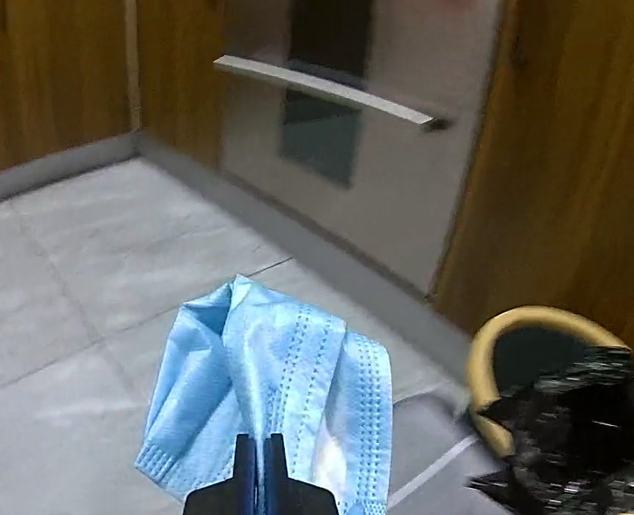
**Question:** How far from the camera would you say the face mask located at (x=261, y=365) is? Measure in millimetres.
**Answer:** roughly 134 mm

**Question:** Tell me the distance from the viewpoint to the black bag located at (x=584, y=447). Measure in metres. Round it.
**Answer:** roughly 0.21 m

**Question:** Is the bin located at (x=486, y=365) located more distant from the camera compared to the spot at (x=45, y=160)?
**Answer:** no

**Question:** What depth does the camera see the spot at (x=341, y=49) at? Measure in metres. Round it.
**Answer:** roughly 0.70 m

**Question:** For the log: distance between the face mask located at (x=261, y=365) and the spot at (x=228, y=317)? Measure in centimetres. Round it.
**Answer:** roughly 2 cm

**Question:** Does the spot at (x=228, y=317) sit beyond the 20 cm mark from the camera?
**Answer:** no

